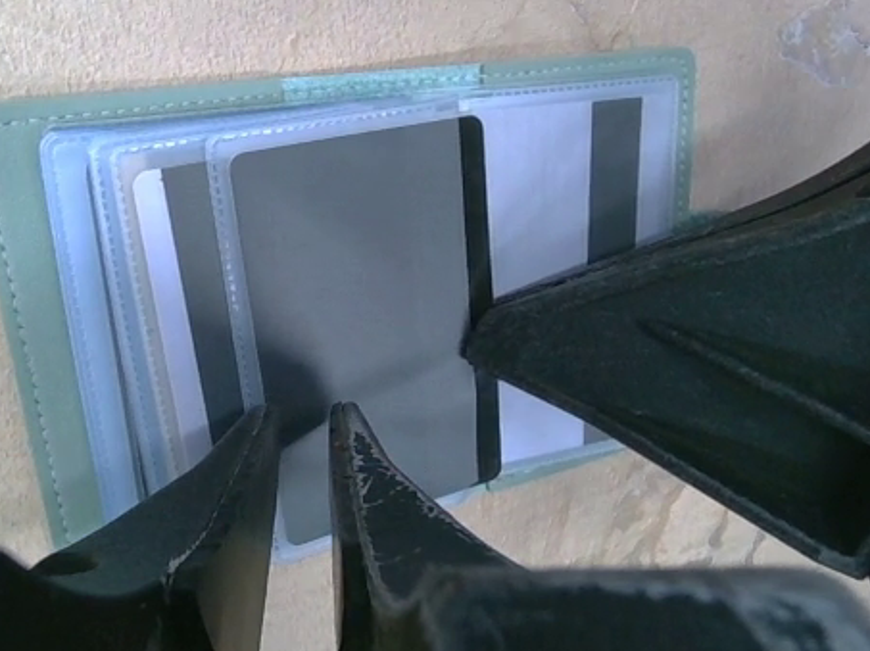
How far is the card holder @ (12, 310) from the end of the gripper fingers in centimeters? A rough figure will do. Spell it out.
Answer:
six centimetres
